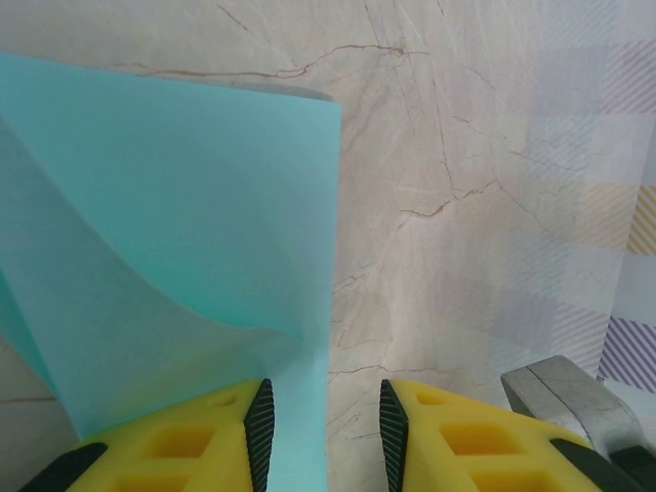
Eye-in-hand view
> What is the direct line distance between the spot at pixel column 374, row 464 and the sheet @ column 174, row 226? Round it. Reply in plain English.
The spot at pixel column 374, row 464 and the sheet @ column 174, row 226 sit about 5 in from each other.
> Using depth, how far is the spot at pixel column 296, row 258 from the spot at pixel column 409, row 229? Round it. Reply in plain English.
Straight-line distance, the spot at pixel column 296, row 258 to the spot at pixel column 409, row 229: 2 in.
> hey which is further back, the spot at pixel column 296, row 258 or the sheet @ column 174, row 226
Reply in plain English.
Of the spot at pixel column 296, row 258 and the sheet @ column 174, row 226, the one farther from the camera is the spot at pixel column 296, row 258.
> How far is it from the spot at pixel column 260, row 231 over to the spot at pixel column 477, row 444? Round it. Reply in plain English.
The 3D distance between the spot at pixel column 260, row 231 and the spot at pixel column 477, row 444 comes to 2 in.
